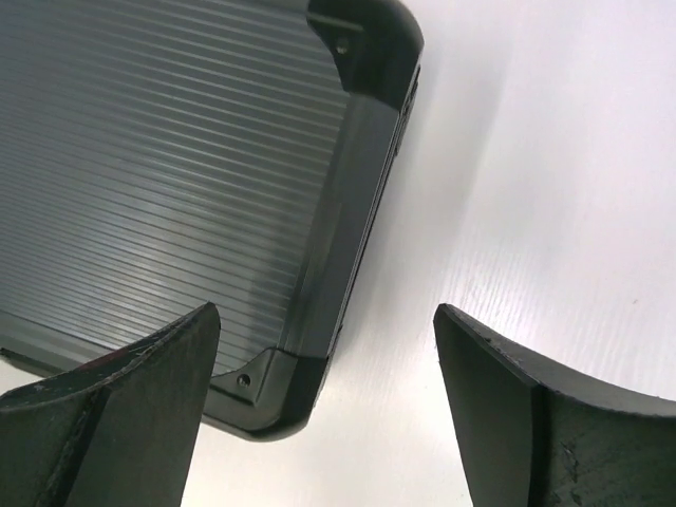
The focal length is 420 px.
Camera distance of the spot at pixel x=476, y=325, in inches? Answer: Somewhere near 4.7 in.
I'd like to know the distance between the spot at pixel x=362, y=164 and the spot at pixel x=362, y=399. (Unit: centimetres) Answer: I'd say 16.7 cm.
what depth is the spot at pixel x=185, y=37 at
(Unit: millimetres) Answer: The spot at pixel x=185, y=37 sits about 179 mm away.
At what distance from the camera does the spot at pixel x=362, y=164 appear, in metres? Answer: Looks like 0.173 m.
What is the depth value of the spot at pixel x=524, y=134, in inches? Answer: Roughly 10.1 in from the viewpoint.
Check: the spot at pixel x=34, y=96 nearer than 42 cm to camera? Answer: Yep.
